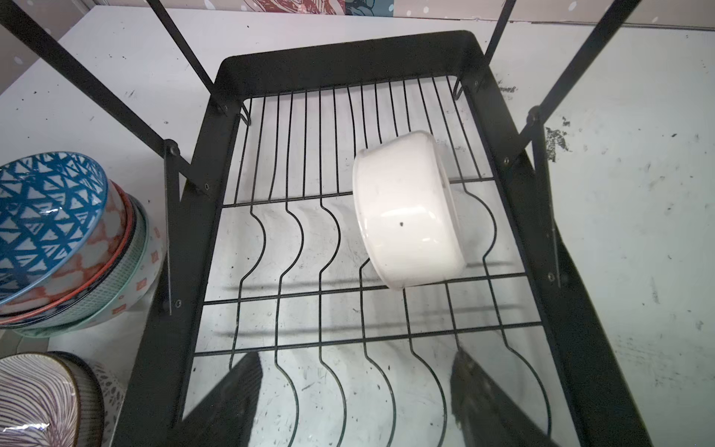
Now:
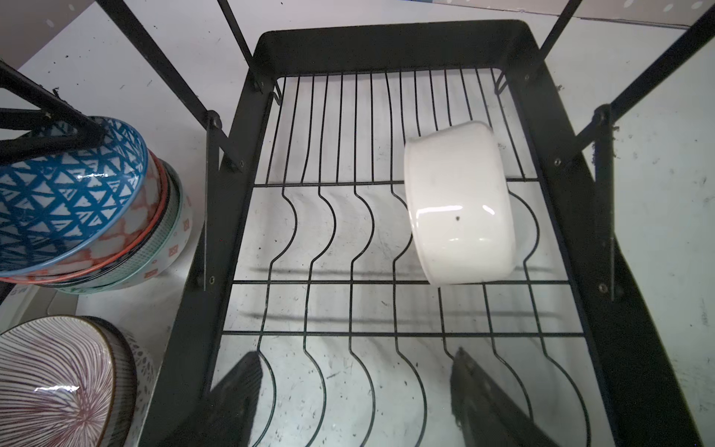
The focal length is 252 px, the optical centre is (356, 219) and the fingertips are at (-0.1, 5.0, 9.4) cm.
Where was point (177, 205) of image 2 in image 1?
[143, 237]
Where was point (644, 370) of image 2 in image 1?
[589, 351]
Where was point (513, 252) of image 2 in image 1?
[458, 251]
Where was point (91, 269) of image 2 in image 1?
[46, 308]
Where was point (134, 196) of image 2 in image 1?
[92, 230]
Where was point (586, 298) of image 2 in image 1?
[541, 288]
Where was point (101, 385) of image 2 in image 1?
[71, 421]
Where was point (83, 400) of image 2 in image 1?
[54, 437]
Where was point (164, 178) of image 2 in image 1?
[130, 211]
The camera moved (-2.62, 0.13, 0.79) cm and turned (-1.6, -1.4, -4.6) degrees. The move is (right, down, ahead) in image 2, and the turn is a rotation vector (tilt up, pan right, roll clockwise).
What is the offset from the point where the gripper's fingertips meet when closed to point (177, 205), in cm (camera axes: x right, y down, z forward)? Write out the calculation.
Match in image 1: (143, 237)
Lens distortion: small
With the camera's turn undone = (143, 237) rotated by (1.6, 1.4, 4.6) degrees = (153, 213)
Disparity in x = 153 - 177 = -24 px
Pixels from centre = 153 - 356 = -203 px
Depth = (focal length * move right - pixels from centre * move ahead) / disparity = (252 * (-2.62) - (-203) * 0.79) / (-24) = (-660.24 - (-160.37)) / (-24) = -499.87 / (-24) = 20.8 cm
Right of the camera = (x - centre x) * depth / focal length = (177 - 356) * 20.8 / 252 = -14.8 cm
Down from the camera = (y - centre y) * depth / focal length = (205 - 219) * 20.8 / 252 = -1.2 cm
From the fingertips = (right, down, depth) - fingertips = (-14.8, -1.2, 20.8) - (-0.1, 5.0, 9.4) = (-14.7, -6.2, 11.4) cm
Between the fingers? no
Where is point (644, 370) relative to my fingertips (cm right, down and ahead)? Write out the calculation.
Match in image 1: (589, 351)
Lens distortion: small
With the camera's turn undone = (589, 351) rotated by (1.6, 1.4, 4.6) degrees = (586, 364)
Disparity in x = 586 - 644 = -58 px
Pixels from centre = 586 - 356 = 230 px
Depth = (focal length * move right - pixels from centre * move ahead) / disparity = (252 * (-2.62) - 230 * 0.79) / (-58) = (-660.24 - 181.7) / (-58) = -841.94 / (-58) = 14.5 cm
Right of the camera ≈ 16.7 cm
Down from the camera ≈ 8.1 cm
From the fingertips = (right, down, depth) - fingertips = (16.7, 8.1, 14.5) - (-0.1, 5.0, 9.4) = (16.8, 3.1, 5.1) cm
Between the fingers? no
